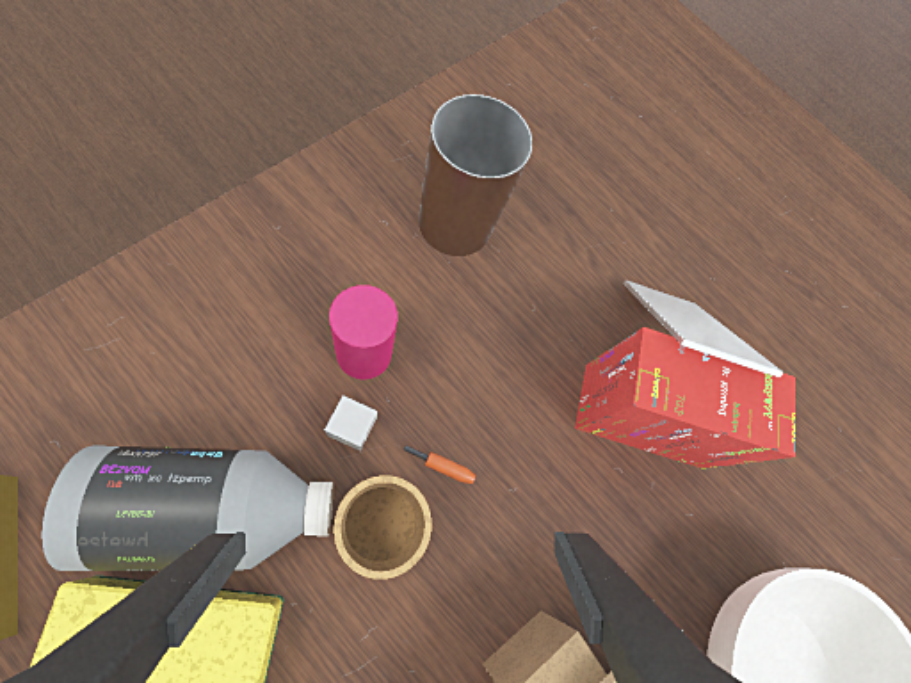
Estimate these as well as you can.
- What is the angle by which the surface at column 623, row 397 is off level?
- 90 degrees
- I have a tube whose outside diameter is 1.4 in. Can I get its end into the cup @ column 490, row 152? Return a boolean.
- true
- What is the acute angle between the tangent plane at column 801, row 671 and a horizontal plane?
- 0 degrees
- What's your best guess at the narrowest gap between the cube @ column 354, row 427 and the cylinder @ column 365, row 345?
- 0.8 in
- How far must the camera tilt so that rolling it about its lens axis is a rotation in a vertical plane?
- 68 degrees
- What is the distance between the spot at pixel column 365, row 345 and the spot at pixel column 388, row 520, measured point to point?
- 4.8 in
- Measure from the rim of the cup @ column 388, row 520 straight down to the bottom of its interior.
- 2.2 in
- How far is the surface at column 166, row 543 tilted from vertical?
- 57 degrees
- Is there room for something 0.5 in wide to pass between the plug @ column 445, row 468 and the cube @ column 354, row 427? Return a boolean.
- true
